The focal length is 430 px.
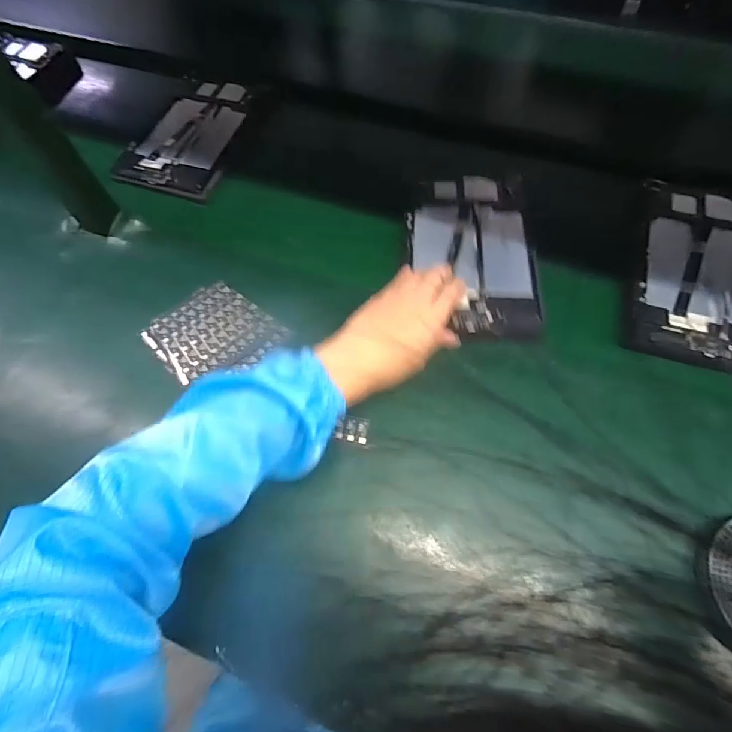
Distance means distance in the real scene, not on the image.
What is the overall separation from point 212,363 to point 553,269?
40.5 cm

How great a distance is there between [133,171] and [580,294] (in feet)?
2.00

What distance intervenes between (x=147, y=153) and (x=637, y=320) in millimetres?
687

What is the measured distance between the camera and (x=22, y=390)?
20.43 inches

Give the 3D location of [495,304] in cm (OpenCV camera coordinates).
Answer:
(14.0, -6.7, 46.5)

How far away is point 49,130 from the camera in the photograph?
45.9 centimetres

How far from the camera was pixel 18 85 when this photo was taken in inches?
16.42

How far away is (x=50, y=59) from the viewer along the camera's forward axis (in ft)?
2.33

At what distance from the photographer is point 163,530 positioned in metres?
0.30

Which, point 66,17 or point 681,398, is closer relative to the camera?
point 681,398

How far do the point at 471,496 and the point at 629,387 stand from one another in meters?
0.20

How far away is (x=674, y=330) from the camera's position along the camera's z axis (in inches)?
17.67

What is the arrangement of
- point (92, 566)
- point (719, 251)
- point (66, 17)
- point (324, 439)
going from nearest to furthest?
point (92, 566) → point (324, 439) → point (719, 251) → point (66, 17)

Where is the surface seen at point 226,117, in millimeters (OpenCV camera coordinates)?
(-213, -382, 647)

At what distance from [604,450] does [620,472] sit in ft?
0.07

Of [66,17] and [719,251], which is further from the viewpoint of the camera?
[66,17]

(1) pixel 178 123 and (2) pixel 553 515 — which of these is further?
(1) pixel 178 123

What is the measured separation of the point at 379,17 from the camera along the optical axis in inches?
35.70

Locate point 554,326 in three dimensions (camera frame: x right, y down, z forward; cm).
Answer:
(20.8, -4.5, 47.7)

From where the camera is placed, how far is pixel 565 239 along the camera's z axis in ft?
1.70

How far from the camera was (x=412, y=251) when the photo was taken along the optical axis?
50.8 cm

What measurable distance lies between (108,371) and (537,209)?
57.7cm

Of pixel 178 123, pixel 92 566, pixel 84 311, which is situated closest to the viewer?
pixel 92 566
